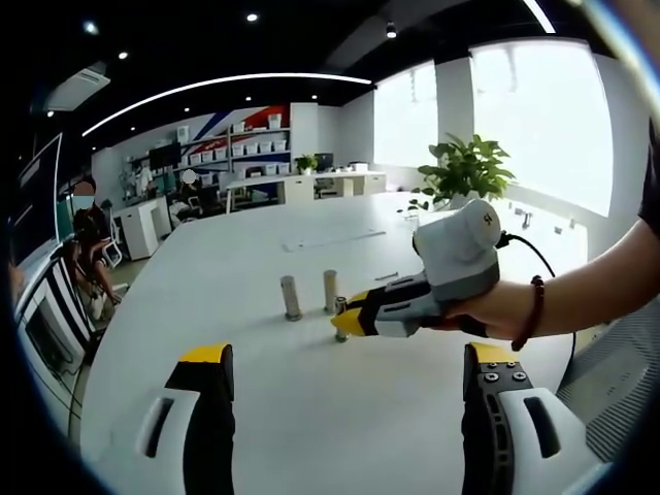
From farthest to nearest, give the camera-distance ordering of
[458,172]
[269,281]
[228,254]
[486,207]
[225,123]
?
[225,123] > [458,172] > [228,254] > [269,281] > [486,207]

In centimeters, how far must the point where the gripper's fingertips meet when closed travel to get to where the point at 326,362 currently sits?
13.6

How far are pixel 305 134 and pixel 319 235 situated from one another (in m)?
5.275

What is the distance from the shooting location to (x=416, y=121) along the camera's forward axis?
310.8cm

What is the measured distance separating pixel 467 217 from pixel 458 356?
0.183 m

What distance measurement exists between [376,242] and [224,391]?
527mm

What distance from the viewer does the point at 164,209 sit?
2687mm

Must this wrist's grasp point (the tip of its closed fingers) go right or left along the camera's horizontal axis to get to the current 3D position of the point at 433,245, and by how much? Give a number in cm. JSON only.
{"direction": "right", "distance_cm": 6.7}

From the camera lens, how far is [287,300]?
28.6 cm

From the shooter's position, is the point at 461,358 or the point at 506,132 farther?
the point at 506,132

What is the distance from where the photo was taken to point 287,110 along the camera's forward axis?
4634mm

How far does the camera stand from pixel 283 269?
1.434 ft

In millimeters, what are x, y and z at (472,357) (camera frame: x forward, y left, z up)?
(82, -62, -50)

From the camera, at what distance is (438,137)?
2631 millimetres

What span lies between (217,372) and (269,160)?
17.776 ft

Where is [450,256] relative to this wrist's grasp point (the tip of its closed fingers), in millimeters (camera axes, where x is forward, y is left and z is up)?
(37, -78, 55)

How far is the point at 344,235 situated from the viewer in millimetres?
623

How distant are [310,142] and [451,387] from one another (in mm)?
5759

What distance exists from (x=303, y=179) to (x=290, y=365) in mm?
2903

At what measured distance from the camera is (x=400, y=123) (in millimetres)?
3443

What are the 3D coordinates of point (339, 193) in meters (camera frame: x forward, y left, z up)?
(4.038, 0.065, 1.098)

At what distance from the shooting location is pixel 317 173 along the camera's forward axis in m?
3.396

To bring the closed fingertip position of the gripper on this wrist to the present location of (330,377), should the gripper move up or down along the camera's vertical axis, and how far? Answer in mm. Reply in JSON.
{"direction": "down", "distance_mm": 79}

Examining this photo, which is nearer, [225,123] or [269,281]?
[269,281]

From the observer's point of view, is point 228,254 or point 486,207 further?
point 228,254

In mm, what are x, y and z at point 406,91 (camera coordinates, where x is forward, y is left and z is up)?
(3056, -1149, 2898)

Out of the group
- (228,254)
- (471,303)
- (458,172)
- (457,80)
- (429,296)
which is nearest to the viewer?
(471,303)
